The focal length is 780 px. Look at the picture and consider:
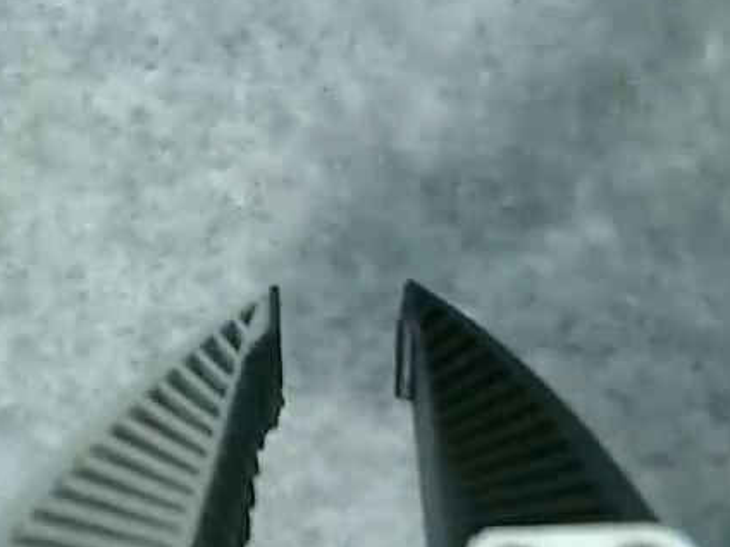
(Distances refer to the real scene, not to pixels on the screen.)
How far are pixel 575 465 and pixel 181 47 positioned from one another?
0.285ft

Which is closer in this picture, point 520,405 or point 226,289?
point 520,405

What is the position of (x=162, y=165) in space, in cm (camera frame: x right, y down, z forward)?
(-3.4, -1.8, 12.9)

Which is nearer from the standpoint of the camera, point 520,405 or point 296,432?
point 520,405

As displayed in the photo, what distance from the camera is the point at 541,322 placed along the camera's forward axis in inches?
5.02

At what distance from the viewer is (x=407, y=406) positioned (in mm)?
131

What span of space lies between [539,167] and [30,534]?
0.284 ft

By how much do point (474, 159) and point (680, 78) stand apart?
0.033 meters

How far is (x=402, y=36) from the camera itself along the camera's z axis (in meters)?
0.123

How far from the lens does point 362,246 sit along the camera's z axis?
0.421 feet

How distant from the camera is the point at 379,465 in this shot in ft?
0.438

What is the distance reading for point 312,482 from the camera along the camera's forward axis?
0.135 m

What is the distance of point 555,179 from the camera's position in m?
0.124

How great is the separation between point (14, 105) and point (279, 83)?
0.150 ft

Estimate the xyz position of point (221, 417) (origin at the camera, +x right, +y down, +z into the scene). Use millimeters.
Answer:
(-18, 17, 97)

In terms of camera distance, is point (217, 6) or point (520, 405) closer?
point (520, 405)

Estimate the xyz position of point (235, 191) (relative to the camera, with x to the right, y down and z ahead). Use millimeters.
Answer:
(-22, -14, 129)

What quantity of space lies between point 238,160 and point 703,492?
9.2 cm

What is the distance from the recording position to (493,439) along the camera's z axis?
0.096 metres

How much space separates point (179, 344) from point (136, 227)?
0.021 m

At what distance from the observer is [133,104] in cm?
12.8
